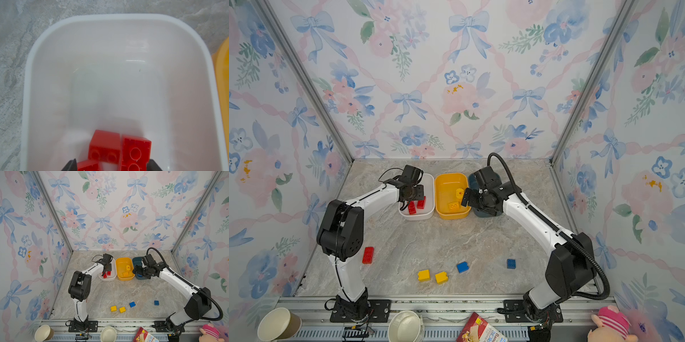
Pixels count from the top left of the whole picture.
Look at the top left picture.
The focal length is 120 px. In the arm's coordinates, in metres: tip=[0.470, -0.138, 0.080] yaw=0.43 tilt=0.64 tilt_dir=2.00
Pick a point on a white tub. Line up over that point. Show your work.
White tub: pixel (128, 18)
Spot straight below the gripper: (110, 154)
Gap right in the image: about 0.018 m
Gap up in the image: about 0.121 m
Image right, in the arm's axes = (cos(yaw), sin(yaw)) = (cos(0.43), sin(0.43)) = (0.909, 0.417)
Image up, in the arm's axes = (-sin(yaw), cos(yaw)) = (-0.417, 0.909)
Move = gap right * image right + gap up * image up = 0.018 * (0.909, 0.417) + 0.121 * (-0.417, 0.909) = (-0.034, 0.117) m
New position = tip + move = (0.470, -0.138) + (-0.034, 0.117) = (0.436, -0.021) m
Length of the move = sqrt((-0.034)^2 + 0.117^2) = 0.122 m
Lined up before moving (within 0.02 m)? 0.122 >= 0.02, so no
